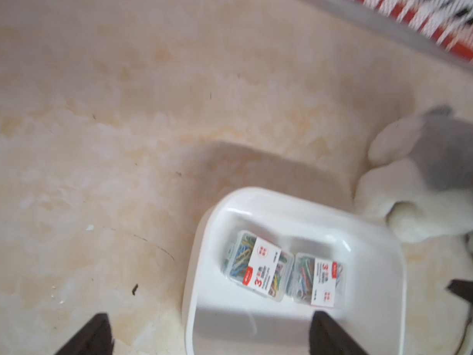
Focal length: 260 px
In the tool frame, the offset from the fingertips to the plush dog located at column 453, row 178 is 265 mm right, 39 mm down and 189 mm forward.
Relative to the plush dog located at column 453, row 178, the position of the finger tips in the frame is lower.
